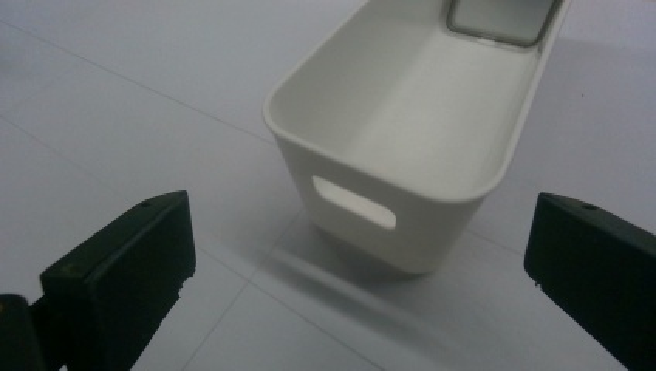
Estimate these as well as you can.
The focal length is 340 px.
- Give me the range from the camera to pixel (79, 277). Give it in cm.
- 5.4 centimeters
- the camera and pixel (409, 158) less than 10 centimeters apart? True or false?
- false
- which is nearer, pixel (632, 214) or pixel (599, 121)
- pixel (632, 214)
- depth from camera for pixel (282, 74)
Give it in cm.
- 30.6 centimeters
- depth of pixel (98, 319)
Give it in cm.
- 5.6 centimeters
